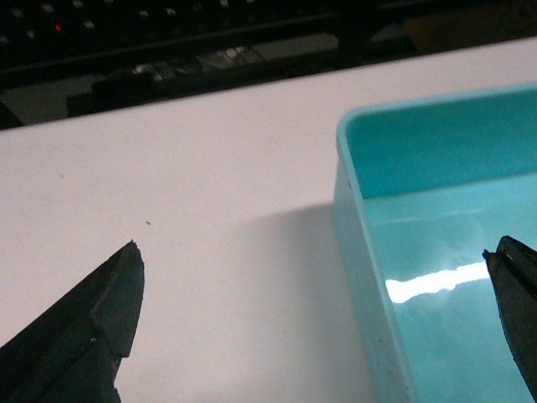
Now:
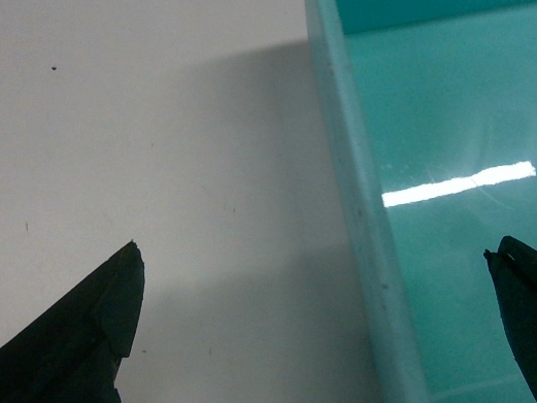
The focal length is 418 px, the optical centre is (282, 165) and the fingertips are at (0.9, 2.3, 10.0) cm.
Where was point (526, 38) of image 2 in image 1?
[475, 205]
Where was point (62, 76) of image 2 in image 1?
[152, 229]
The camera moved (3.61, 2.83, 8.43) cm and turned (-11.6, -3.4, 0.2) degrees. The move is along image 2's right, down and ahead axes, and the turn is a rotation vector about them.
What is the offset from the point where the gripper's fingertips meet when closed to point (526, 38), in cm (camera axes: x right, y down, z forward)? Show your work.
Match in image 1: (475, 205)
Lens distortion: small
Without the rotation = (475, 205) rotated by (11.6, 3.4, -0.2) degrees = (506, 119)
Parallax in y = 119 - 38 = 81 px
Pixels from centre = 119 - 165 = -46 px
Depth = (focal length * move down - pixels from centre * move ahead) / parallax = (418 * 2.83 - (-46) * 8.43) / 81 = (1182.94 - (-387.78)) / 81 = 1570.72 / 81 = 19.4 cm
Right of the camera = (x - centre x) * depth / focal length = (526 - 282) * 19.4 / 418 = 11.3 cm
Down from the camera = (y - centre y) * depth / focal length = (38 - 165) * 19.4 / 418 = -5.9 cm
From the fingertips = (right, down, depth) - fingertips = (11.3, -5.9, 19.4) - (0.9, 2.3, 10.0) = (10.4, -8.2, 9.4) cm
Would closing now pinch that exact spot? no
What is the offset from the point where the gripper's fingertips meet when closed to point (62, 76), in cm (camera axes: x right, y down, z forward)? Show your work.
Match in image 1: (152, 229)
Lens distortion: small
Without the rotation = (152, 229) rotated by (11.6, 3.4, -0.2) degrees = (180, 144)
Parallax in x = 180 - 62 = 118 px
Pixels from centre = 180 - 282 = -102 px
Depth = (focal length * move right - pixels from centre * move ahead) / parallax = (418 * 3.61 - (-102) * 8.43) / 118 = (1508.98 - (-859.86)) / 118 = 2368.84 / 118 = 20.1 cm
Right of the camera = (x - centre x) * depth / focal length = (62 - 282) * 20.1 / 418 = -10.6 cm
Down from the camera = (y - centre y) * depth / focal length = (76 - 165) * 20.1 / 418 = -4.3 cm
From the fingertips = (right, down, depth) - fingertips = (-10.6, -4.3, 20.1) - (0.9, 2.3, 10.0) = (-11.5, -6.6, 10.1) cm
Would closing now pinch that exact spot? no
